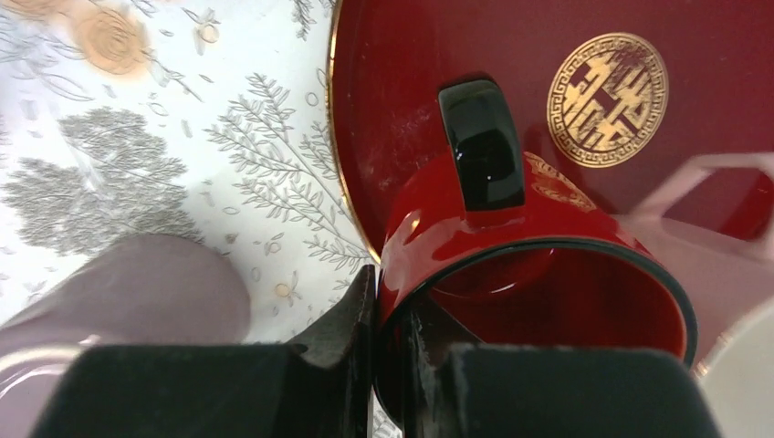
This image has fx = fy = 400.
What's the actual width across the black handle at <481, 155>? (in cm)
1.7cm

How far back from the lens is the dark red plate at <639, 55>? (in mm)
208mm

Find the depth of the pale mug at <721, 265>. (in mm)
146mm

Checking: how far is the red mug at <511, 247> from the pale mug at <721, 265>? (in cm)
10.8cm

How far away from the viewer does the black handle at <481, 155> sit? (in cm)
10.4cm

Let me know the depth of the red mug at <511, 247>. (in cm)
9.5cm

